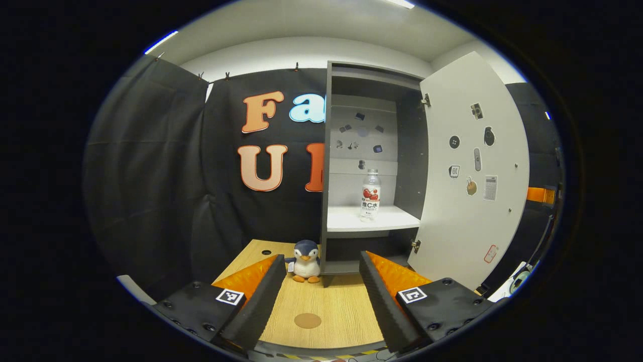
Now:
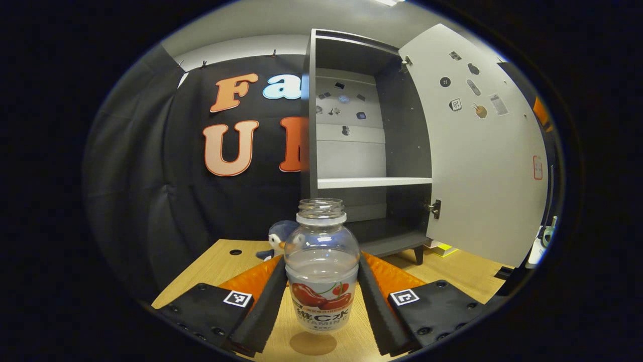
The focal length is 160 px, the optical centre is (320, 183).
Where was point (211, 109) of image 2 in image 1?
[242, 130]
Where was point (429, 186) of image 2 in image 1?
[416, 228]
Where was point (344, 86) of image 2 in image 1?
[365, 117]
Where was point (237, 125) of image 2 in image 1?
[268, 148]
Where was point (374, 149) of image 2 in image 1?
[385, 181]
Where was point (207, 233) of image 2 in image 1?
[243, 234]
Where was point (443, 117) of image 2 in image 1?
[441, 178]
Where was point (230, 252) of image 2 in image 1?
[262, 252]
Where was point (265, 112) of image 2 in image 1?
[292, 135]
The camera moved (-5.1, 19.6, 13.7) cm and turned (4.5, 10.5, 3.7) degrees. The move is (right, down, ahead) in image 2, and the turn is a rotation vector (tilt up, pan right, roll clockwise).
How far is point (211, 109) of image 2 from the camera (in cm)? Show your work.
Match in image 1: (242, 130)
Lens distortion: too large to triangulate
Depth by eye ≈ 67.6 cm
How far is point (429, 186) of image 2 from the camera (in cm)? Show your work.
Match in image 1: (416, 228)
Lens distortion: too large to triangulate
Depth by eye ≈ 40.1 cm
